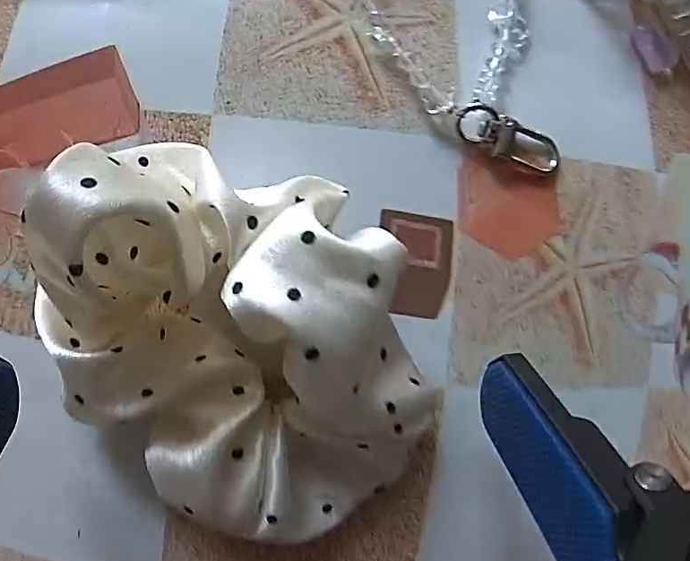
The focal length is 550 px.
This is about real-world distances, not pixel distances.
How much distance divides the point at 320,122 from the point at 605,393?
11.0cm

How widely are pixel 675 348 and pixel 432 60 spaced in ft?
0.371

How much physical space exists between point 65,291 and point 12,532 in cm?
8.9

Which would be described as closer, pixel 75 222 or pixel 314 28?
pixel 75 222

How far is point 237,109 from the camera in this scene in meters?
0.135

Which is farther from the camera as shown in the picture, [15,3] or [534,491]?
[15,3]

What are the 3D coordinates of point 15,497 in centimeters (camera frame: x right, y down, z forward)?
(-8.6, 6.3, 12.4)

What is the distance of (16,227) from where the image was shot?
127mm

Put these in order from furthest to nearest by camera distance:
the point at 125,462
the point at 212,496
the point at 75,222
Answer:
the point at 125,462
the point at 212,496
the point at 75,222

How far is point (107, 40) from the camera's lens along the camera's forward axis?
0.132 meters

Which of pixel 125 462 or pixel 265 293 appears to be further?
pixel 125 462

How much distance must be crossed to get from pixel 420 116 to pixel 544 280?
0.055 m

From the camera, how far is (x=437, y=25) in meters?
0.143

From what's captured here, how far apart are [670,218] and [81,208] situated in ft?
0.523

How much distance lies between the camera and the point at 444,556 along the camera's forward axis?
0.137 metres

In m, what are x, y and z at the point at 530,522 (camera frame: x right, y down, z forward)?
(0.054, 0.069, 0.140)

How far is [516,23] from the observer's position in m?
0.146

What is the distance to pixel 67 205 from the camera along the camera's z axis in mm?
77

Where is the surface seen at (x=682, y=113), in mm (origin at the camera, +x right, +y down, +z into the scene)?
(114, -49, 152)

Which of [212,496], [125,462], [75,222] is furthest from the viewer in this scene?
[125,462]

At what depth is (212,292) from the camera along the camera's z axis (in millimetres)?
100

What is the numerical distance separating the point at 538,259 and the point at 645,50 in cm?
8.3

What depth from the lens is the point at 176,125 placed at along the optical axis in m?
0.134
